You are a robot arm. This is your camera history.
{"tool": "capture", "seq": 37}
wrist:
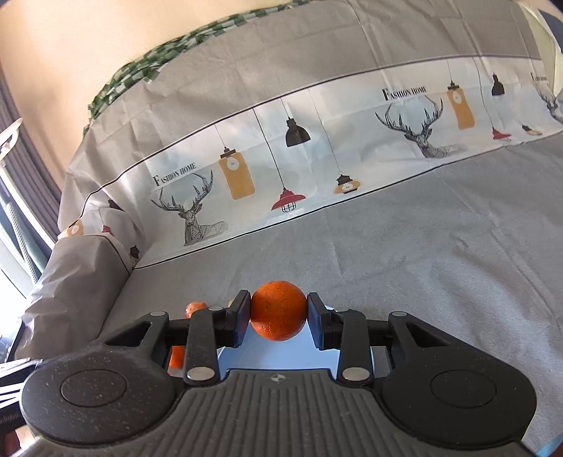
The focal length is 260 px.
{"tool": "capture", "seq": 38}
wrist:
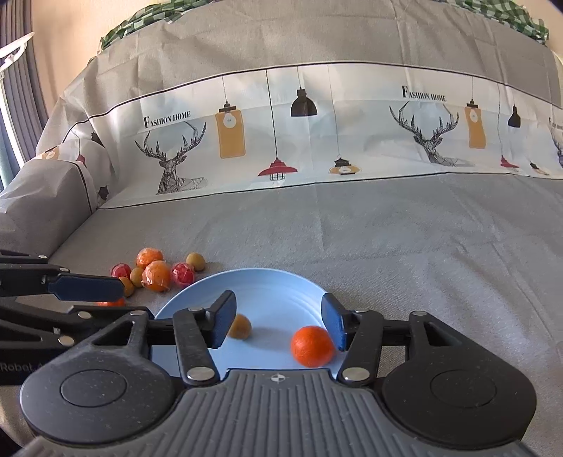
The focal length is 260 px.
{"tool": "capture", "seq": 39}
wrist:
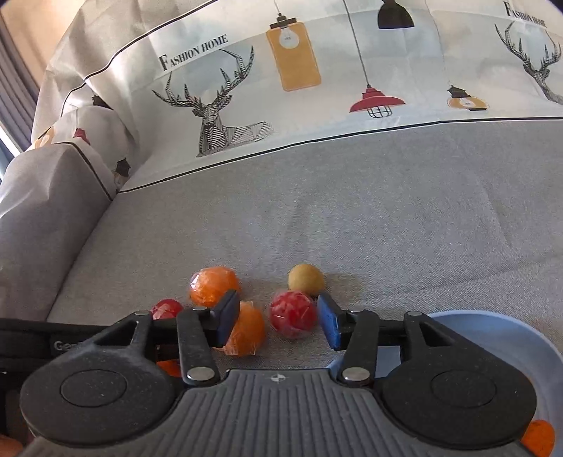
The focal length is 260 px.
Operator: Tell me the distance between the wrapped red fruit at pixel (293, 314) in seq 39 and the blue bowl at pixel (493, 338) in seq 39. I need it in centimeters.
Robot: 13.2cm.
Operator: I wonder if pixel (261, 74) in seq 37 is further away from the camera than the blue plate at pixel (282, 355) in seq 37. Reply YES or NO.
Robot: YES.
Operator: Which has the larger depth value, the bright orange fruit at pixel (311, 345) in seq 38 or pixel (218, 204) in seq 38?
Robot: Pixel (218, 204) in seq 38.
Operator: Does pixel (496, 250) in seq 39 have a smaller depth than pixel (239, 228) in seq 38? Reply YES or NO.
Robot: YES.
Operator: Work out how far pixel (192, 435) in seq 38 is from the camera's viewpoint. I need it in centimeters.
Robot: 3.5cm.
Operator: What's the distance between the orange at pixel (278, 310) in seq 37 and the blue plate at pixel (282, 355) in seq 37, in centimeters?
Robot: 22.3cm.
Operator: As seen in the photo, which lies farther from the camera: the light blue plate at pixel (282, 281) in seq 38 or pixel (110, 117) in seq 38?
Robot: Pixel (110, 117) in seq 38.
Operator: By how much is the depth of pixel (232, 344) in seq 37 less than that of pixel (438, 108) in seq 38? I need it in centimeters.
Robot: 39.5cm.
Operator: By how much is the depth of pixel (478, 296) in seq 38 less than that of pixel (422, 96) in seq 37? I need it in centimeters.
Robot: 27.4cm.
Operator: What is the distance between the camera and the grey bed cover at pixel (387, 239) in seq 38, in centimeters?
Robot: 34.0cm.
